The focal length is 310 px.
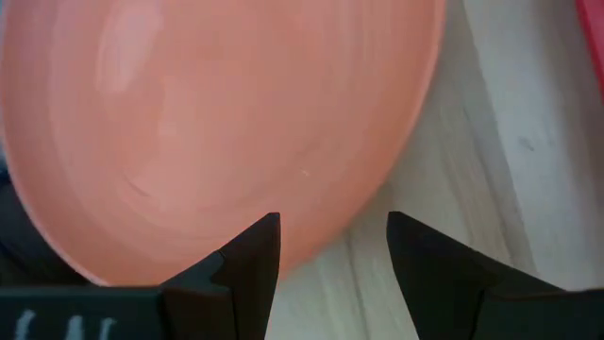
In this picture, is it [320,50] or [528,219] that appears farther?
[320,50]

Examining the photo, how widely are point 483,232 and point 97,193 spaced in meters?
0.212

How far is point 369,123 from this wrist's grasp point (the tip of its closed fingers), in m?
0.049

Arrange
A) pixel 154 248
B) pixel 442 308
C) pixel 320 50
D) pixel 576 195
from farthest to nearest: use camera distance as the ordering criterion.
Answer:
pixel 154 248 > pixel 320 50 > pixel 576 195 > pixel 442 308

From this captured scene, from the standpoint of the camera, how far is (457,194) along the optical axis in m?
0.130

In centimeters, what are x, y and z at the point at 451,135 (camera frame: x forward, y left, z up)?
(13.1, -6.4, 1.5)

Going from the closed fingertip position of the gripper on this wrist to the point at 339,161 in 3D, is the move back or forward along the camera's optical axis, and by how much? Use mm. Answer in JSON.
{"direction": "forward", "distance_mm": 30}

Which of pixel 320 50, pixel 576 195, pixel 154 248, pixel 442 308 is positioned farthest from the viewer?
pixel 154 248

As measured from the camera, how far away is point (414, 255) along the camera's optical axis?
84 mm

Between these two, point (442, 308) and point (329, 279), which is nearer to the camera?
point (442, 308)

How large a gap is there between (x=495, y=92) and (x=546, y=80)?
0.017 meters

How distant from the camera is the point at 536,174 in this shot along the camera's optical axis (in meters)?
0.118

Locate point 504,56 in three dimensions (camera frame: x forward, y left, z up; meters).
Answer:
(0.123, -0.082, 0.047)

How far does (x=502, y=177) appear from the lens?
12.3cm

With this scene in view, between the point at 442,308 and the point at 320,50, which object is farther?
the point at 320,50

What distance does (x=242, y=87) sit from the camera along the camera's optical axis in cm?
16.1

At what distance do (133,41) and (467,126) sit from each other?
194 mm

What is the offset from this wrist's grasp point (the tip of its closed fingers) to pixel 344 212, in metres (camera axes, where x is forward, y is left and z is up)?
(0.026, -0.008, 0.000)

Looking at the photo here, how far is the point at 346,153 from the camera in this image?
138 mm

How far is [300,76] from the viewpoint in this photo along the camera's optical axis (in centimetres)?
14.9

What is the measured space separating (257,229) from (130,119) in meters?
0.146

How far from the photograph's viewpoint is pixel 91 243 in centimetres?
17.7

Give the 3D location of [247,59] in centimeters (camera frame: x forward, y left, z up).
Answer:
(16.0, 3.0, 5.9)

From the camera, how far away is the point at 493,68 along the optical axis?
12.5cm

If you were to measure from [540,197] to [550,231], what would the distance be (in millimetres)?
13

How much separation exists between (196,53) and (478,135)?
150 mm

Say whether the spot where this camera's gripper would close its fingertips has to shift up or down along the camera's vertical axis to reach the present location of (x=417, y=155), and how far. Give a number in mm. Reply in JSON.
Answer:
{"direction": "up", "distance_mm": 26}
